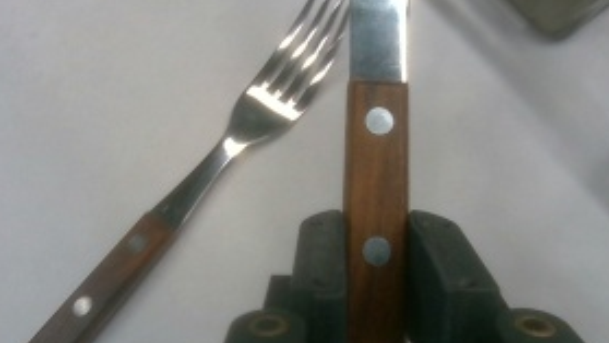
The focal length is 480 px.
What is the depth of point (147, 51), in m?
0.190
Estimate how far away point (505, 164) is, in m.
0.177
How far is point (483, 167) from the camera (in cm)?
17.7
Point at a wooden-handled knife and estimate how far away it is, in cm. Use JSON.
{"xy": [376, 184], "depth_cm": 8.7}
